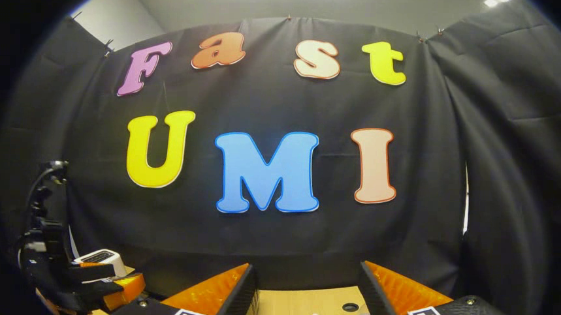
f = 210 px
**Question:** From the camera's viewpoint, is point x=403, y=77 closer in than point x=453, y=128? True or false?
**Answer:** false

**Question:** Between point x=282, y=305 and point x=362, y=69, which is at greater depth?
**Answer:** point x=362, y=69

**Question:** Tell me the distance from the camera to point x=132, y=245. (in mm)
**Answer:** 617

**Question:** Where along the depth axis is point x=309, y=143, counting from the camera, in mm?
**Answer:** 721

**Question:** Is point x=294, y=88 more than 360 millimetres from where the picture was taken? True or false?
**Answer:** true

